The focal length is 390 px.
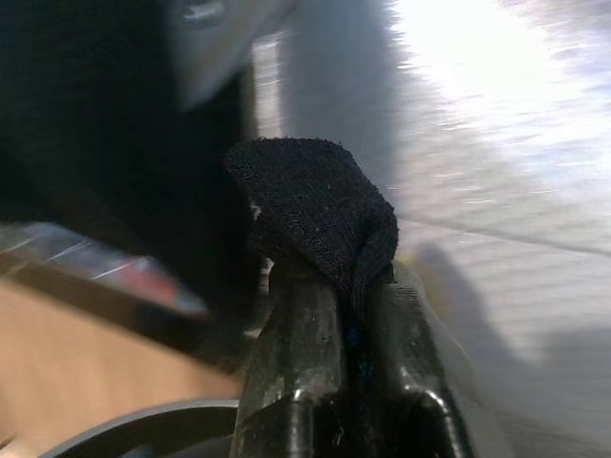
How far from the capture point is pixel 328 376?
57 millimetres

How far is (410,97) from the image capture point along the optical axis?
7.17 inches

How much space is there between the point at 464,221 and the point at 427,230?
0.063 ft

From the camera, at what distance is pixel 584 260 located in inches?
6.51

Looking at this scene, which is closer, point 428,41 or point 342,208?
point 342,208

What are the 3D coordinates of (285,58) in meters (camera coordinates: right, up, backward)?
(-0.013, 0.094, -0.208)

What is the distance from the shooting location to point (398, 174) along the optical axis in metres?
0.197

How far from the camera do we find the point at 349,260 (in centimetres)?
7.3

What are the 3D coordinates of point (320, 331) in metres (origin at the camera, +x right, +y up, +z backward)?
(0.002, -0.016, -0.063)

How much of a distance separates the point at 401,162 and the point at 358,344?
142 mm

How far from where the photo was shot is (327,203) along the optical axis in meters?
0.077

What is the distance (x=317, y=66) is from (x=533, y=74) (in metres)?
0.101

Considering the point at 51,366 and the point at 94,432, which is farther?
the point at 51,366

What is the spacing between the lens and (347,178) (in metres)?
0.083

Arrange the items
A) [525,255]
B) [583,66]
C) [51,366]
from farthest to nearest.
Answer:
[51,366], [525,255], [583,66]

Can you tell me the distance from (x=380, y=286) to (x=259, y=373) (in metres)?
0.026

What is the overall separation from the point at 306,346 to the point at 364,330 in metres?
0.013

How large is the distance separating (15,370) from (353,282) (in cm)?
109.8

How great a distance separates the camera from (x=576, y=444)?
197mm

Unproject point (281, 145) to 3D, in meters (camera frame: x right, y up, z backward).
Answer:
(-0.006, 0.019, -0.083)

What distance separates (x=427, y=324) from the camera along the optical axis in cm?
6.4

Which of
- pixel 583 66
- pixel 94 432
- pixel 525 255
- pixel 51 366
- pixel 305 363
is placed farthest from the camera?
pixel 51 366

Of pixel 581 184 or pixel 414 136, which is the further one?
pixel 414 136
